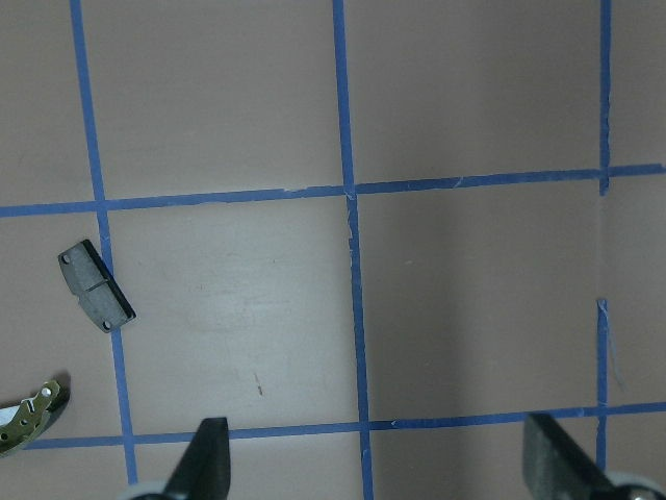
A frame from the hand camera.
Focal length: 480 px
What's the distance from my viewpoint to the spot at pixel (569,225) in m? 0.466 metres
how far is it the spot at pixel (181,121) to the spot at pixel (383,113)
Answer in m. 0.190 metres
Is the spot at pixel (383,113) out past 0.8 metres from the camera? no
What is the distance between the camera and the spot at pixel (332,395) in m? 0.489 metres
What distance separates the spot at pixel (569,225) from the spot at pixel (254,99) in m? 0.324 metres
Need depth of the spot at pixel (254,99) from the camera. Answer in m. 0.452 metres
What is the depth value of the spot at pixel (163,40) in m? 0.445 metres
